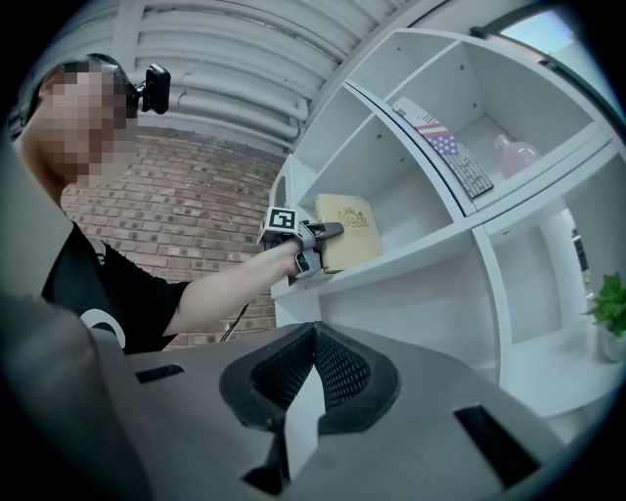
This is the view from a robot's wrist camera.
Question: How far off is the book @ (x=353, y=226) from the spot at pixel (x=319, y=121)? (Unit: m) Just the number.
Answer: 0.500

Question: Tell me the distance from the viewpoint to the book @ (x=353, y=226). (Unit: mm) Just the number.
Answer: 392

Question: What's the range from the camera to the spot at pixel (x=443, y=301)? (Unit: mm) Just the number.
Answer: 343

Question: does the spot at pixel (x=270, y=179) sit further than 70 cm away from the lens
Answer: Yep.

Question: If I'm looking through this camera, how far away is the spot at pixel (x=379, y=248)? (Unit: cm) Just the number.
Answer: 39.8

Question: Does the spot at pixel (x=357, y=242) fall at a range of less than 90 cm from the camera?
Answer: Yep.

